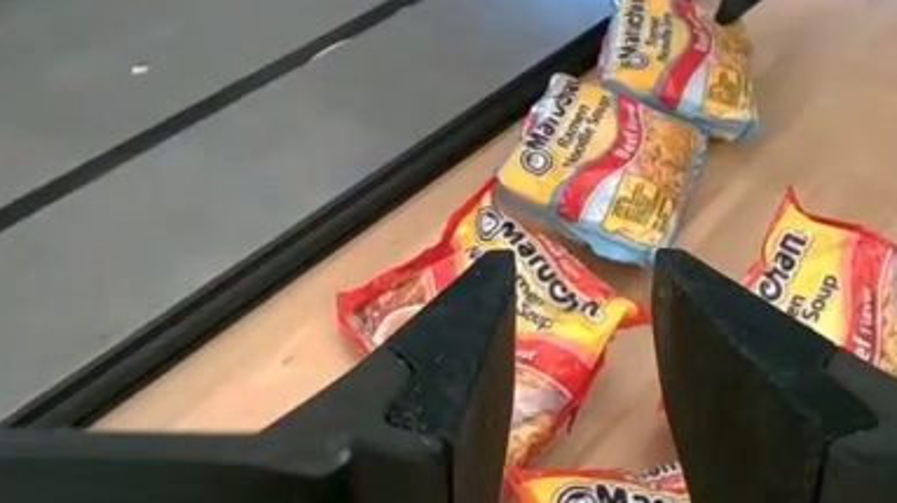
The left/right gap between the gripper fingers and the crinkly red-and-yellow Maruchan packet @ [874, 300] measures 16.4cm to the right.
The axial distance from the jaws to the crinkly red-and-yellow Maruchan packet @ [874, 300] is 22.1cm.
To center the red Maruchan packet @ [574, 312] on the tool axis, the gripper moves 2.0cm to the right and 14.9cm down.
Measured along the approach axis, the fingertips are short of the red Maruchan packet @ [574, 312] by 22.6cm.
